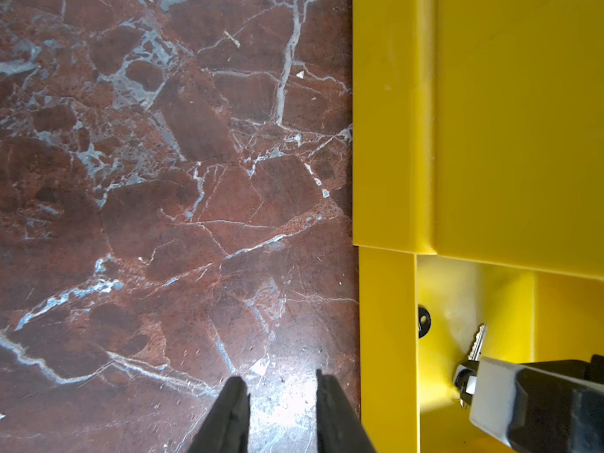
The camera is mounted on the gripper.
Range to the surface at x=166, y=397?
16.9 cm
Guess how far the surface at x=65, y=55 is from the lens.
15.1 cm
Does the surface at x=463, y=99 lie farther from the camera than the surface at x=285, y=407?
no
